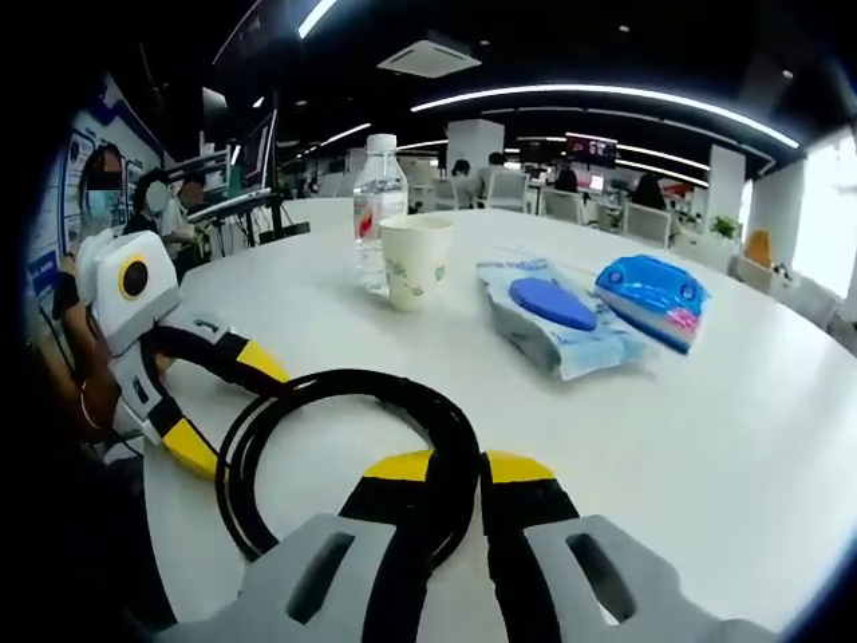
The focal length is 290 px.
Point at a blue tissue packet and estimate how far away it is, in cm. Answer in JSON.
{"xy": [564, 351], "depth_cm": 17.6}
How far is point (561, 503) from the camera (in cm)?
6.9
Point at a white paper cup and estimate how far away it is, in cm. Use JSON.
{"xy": [415, 241], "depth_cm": 23.3}
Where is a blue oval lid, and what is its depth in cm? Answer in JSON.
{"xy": [542, 298], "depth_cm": 26.1}
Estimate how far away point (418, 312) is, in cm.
28.3
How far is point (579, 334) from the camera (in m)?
0.208
